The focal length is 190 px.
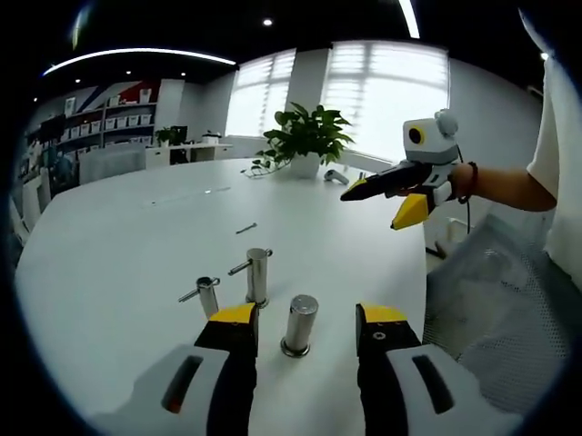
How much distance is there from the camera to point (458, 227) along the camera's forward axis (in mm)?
1281

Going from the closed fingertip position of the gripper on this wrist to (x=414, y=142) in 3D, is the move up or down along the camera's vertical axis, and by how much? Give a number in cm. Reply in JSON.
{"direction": "up", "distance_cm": 16.8}

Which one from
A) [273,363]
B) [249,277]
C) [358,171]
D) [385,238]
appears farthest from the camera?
[358,171]

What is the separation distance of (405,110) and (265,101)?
7.905ft

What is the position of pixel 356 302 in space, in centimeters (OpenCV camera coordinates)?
(6.4, 10.0, 21.5)

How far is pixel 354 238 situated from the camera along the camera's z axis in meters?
0.380

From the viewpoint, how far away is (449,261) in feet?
0.835

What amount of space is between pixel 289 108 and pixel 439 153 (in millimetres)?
3033

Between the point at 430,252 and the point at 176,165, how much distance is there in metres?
2.707

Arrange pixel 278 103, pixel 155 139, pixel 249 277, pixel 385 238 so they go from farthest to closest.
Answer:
pixel 155 139 > pixel 278 103 > pixel 385 238 > pixel 249 277

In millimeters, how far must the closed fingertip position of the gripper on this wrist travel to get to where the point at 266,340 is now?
75

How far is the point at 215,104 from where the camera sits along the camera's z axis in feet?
12.103

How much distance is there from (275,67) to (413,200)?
3.802m

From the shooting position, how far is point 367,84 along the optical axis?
1974 millimetres

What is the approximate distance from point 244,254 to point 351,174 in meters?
1.166

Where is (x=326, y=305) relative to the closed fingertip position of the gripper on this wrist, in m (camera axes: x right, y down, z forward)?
(0.021, 0.039, 0.091)

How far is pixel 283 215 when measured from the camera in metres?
0.433

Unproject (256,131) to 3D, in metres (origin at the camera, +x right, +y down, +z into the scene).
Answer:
(-0.888, -1.682, 3.223)

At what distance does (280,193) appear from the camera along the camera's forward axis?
590 millimetres

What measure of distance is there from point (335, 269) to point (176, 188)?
1.733ft

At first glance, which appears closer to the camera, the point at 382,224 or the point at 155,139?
the point at 382,224

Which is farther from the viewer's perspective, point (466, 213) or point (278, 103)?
point (278, 103)

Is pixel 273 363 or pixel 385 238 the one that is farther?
pixel 385 238

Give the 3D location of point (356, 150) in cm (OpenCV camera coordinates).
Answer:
(67.3, -93.3, 233.6)

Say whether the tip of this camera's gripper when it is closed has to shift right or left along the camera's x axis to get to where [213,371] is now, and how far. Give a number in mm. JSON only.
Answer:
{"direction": "left", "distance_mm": 35}

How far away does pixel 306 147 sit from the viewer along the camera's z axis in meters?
0.776

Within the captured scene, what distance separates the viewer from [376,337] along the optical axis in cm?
7.3
